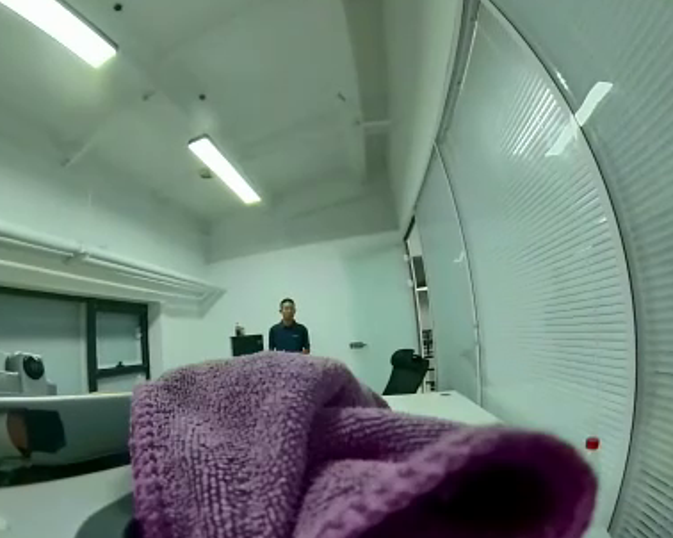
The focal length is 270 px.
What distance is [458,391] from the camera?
2.024m

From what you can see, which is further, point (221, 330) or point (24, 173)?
point (221, 330)

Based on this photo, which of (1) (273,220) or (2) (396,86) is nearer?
(2) (396,86)

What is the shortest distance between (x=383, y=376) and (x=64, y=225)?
4215 mm

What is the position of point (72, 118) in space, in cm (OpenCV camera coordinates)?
(-229.6, -157.4, 158.1)

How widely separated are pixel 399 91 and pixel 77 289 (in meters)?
3.675

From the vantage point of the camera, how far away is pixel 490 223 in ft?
4.662

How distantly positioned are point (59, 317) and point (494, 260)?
3.773m

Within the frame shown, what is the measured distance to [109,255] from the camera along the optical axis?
1.868 m

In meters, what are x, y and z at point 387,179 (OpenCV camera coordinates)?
(0.813, -1.388, 4.266)

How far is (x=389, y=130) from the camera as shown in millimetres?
3252

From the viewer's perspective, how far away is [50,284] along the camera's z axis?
1.567 meters

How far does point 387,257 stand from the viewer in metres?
3.974

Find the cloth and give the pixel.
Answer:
(314, 472)

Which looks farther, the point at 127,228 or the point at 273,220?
the point at 273,220

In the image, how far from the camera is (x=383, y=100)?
9.416 feet

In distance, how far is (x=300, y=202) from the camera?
4286 mm

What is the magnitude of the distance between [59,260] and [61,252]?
28.6cm
